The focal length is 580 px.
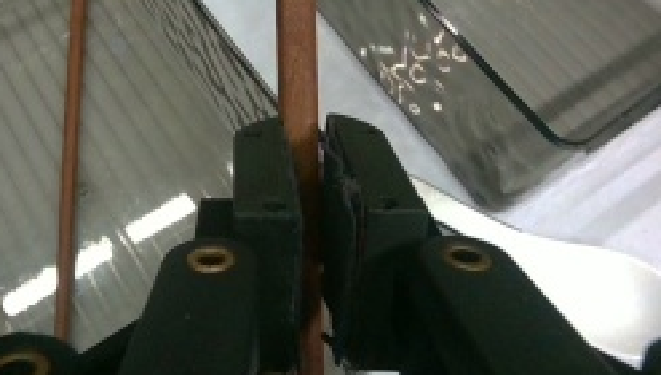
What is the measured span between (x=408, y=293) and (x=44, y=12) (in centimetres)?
28.7

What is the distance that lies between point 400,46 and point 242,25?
0.092 meters

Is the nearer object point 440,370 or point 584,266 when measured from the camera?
point 440,370

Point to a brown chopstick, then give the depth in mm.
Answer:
(295, 28), 98 mm

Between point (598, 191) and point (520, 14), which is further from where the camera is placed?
point (520, 14)

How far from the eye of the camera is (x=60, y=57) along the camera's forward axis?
0.917ft

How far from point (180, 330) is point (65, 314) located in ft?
0.675

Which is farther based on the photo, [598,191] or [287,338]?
[598,191]

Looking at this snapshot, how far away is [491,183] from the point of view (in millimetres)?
258

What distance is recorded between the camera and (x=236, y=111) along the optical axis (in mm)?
249

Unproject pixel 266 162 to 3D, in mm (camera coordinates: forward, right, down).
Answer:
(89, -10, -4)

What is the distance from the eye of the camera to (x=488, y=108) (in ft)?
0.736

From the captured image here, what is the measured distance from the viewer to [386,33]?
10.11 inches

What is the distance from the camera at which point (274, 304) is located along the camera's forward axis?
80 millimetres

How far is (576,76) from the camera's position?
305mm

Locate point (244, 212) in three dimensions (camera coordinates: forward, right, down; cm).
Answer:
(7.7, -1.2, 0.3)

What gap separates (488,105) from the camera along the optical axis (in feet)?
0.730

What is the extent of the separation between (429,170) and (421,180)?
14mm
